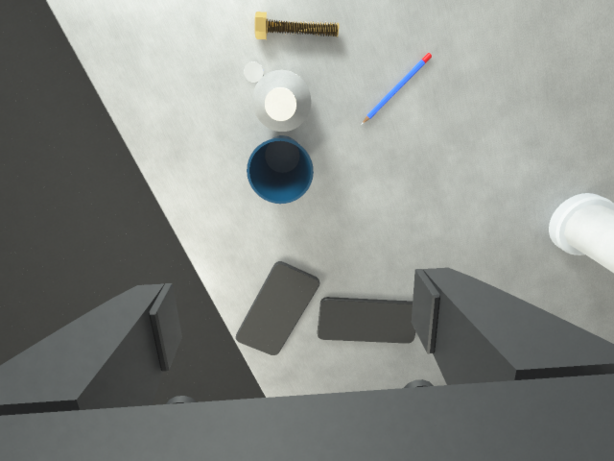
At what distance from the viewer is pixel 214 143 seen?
0.524 m

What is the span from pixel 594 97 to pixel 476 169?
6.69 inches

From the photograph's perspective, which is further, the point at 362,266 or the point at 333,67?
the point at 362,266

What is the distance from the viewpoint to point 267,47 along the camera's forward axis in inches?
19.04

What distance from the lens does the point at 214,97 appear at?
50.3cm

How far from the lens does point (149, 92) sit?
49.8 centimetres

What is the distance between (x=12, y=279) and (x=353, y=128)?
5.021 ft

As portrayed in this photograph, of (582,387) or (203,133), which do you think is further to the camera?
(203,133)

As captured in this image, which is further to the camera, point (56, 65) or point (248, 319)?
point (56, 65)

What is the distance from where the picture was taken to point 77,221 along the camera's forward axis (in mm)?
1398

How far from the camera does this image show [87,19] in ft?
1.530

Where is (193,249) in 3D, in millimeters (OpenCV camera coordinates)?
(-166, 27, 578)

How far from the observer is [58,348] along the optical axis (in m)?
0.076

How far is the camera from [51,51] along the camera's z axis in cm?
119.8

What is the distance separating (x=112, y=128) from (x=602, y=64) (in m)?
1.281

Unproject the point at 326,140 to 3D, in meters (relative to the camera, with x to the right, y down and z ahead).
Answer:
(0.026, -0.119, 0.527)

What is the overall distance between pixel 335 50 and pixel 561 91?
11.80 inches
